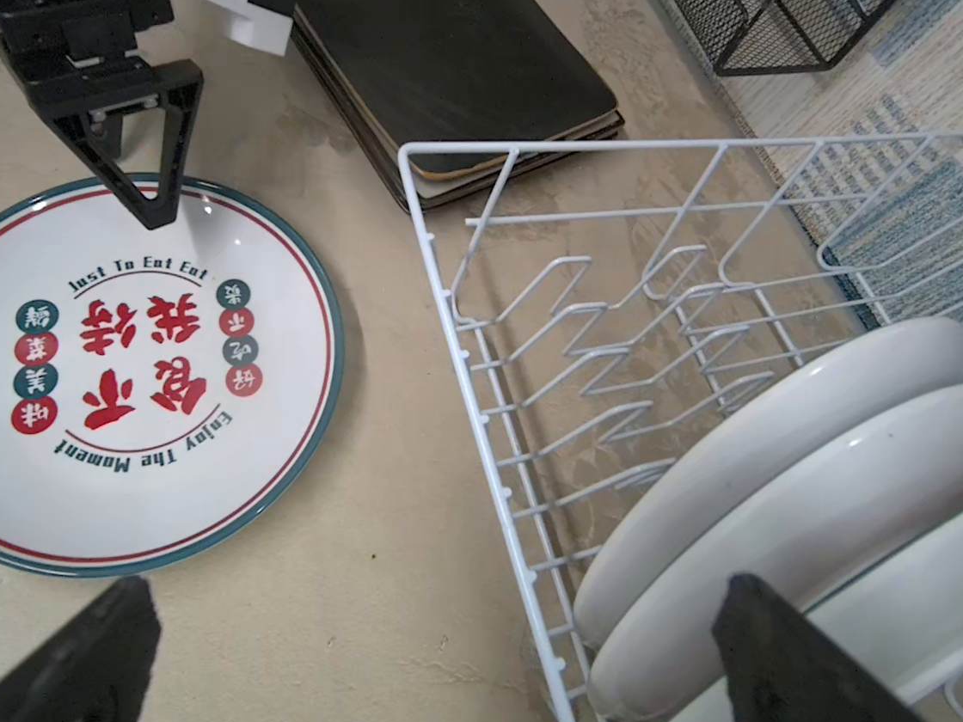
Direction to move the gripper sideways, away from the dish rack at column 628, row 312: left.
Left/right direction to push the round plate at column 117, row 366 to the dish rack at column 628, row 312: right.
